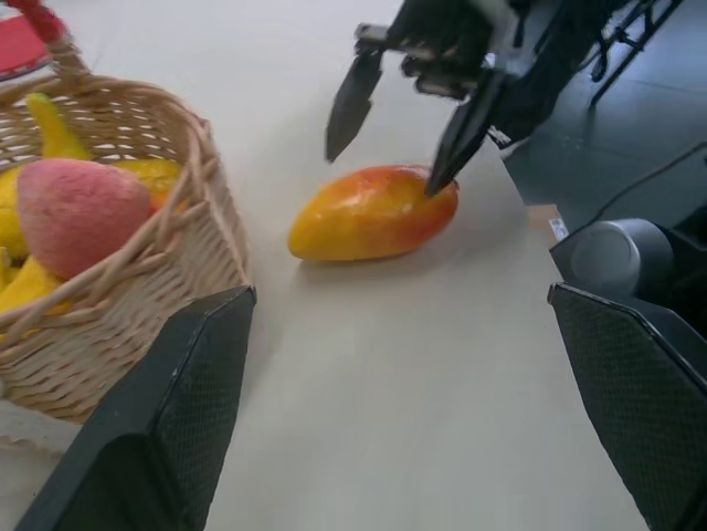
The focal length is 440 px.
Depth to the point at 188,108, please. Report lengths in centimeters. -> About 25.8 cm.
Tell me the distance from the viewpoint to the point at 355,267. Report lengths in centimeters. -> About 28.7 cm.
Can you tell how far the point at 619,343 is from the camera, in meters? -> About 0.076 m.
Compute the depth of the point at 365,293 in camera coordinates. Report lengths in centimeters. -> About 27.3 cm.
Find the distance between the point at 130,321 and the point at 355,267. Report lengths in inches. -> About 5.6 in.
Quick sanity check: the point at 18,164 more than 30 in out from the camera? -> No.
